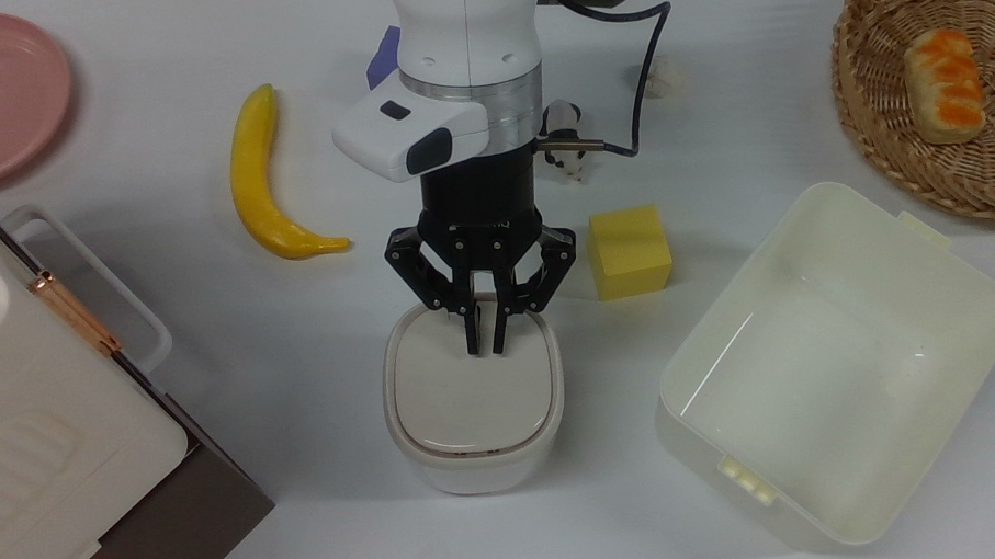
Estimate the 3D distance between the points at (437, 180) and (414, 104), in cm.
6.0
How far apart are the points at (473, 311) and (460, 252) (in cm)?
6.9
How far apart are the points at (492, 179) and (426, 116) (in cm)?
6.5
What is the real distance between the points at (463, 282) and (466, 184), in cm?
9.2
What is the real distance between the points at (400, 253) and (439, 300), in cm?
4.6
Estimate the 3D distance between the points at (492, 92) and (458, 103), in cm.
2.1
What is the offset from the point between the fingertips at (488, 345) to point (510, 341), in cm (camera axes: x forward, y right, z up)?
-1.2, 1.7, 0.5
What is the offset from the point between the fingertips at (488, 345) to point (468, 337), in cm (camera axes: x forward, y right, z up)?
-1.8, -1.3, 0.8
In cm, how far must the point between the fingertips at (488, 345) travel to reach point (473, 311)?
3.3
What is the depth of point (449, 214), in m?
0.621
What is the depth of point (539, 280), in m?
0.675
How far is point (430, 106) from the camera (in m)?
0.565
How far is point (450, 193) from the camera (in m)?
0.611
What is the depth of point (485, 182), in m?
0.605
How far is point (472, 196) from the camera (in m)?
0.610
